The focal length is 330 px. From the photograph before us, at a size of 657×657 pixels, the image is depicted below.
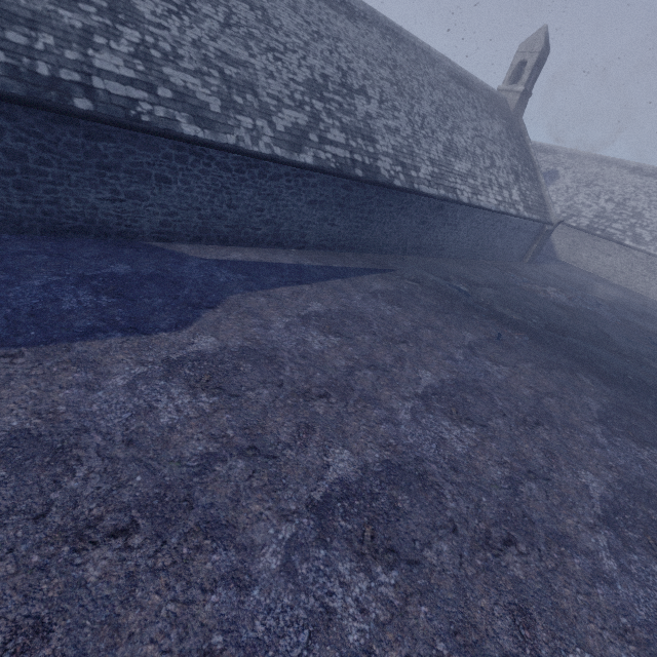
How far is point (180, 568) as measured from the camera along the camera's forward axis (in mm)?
3203

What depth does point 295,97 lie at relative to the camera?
1080cm

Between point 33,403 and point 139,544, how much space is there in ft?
7.99

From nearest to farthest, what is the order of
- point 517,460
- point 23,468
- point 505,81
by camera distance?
point 23,468, point 517,460, point 505,81

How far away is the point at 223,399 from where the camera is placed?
5141mm

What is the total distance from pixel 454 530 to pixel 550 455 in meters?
3.13

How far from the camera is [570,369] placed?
32.1 ft

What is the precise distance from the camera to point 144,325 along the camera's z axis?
20.1 ft

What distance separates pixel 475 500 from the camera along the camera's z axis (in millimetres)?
4836

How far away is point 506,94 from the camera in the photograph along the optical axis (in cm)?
2247

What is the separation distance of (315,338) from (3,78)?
7.83 m

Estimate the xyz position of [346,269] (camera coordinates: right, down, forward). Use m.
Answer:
(0.65, -2.12, 11.80)

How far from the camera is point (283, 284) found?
9.28m

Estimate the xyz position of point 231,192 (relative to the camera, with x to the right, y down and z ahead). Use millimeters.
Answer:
(-2875, -4031, 9734)

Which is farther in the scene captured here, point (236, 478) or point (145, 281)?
point (145, 281)

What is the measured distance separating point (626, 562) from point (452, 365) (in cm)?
429

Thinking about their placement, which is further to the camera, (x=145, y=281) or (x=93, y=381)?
(x=145, y=281)

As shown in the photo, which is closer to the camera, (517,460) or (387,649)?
(387,649)

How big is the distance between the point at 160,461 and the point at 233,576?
5.24 feet

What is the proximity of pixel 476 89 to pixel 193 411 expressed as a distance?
24388 millimetres

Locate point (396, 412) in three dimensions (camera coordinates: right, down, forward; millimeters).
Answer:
(1249, 1531, 6012)

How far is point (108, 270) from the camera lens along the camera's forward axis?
741cm

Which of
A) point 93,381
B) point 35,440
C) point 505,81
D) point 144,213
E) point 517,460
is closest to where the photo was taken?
point 35,440
